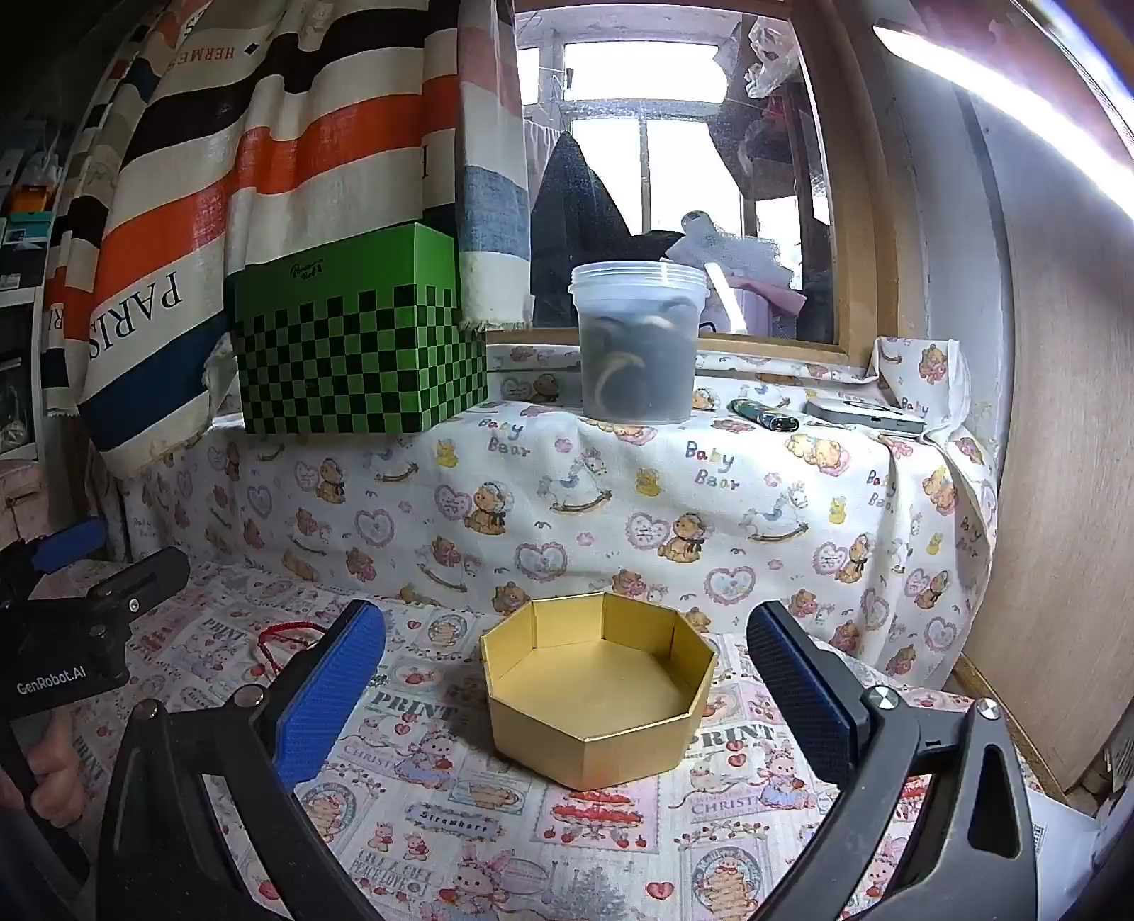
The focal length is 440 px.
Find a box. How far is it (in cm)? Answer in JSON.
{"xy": [596, 682], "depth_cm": 23.9}
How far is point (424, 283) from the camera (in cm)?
23.8
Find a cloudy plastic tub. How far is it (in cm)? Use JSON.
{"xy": [639, 312], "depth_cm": 25.2}
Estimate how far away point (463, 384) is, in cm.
32.2
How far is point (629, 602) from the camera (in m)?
0.27
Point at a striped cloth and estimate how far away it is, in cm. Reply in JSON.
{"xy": [285, 167], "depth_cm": 28.4}
